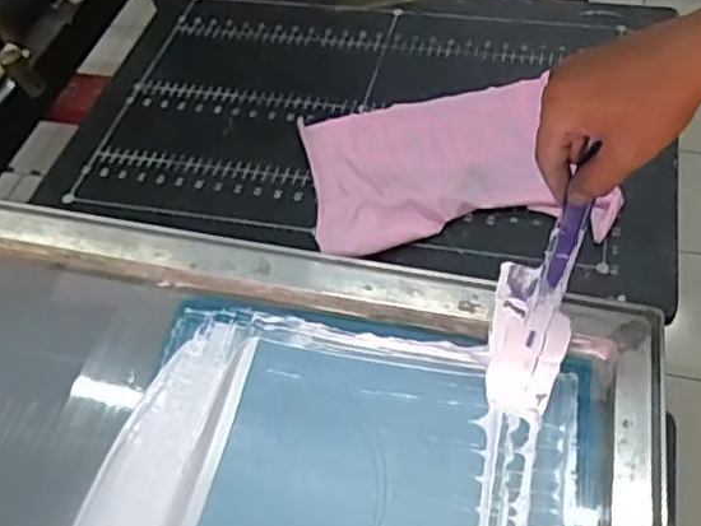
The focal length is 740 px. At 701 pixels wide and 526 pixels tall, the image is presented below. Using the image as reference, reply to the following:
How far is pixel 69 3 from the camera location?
887 mm

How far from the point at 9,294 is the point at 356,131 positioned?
1.101 ft

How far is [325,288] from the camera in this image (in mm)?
574

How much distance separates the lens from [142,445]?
0.537 meters

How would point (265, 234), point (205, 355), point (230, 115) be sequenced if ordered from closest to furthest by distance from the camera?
point (205, 355) < point (265, 234) < point (230, 115)

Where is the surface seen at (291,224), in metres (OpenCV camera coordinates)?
(-0.052, -0.034, 0.669)

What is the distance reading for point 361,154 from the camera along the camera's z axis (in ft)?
2.296

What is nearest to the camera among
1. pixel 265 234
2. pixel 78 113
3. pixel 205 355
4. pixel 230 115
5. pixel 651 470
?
pixel 651 470

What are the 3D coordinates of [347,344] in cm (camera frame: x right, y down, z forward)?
(-0.1, 6.1, 57.0)

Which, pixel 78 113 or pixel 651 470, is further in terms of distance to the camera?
pixel 78 113

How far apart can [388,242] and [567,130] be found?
0.257 metres

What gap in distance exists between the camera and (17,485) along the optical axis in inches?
22.54

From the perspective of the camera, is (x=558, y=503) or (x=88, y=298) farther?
(x=88, y=298)

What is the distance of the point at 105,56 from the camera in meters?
2.026

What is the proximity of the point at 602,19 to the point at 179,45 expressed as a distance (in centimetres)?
46.2

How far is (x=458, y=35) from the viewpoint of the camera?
77.9 centimetres

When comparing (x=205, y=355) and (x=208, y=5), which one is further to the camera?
(x=208, y=5)

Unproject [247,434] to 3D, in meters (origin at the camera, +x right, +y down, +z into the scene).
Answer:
(-0.071, 0.121, 0.542)

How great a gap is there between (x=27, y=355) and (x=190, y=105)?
297 millimetres

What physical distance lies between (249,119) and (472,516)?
17.50 inches

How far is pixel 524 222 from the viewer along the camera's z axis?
63.6cm

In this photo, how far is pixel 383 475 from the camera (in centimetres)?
51.6

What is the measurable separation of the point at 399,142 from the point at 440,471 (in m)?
0.320
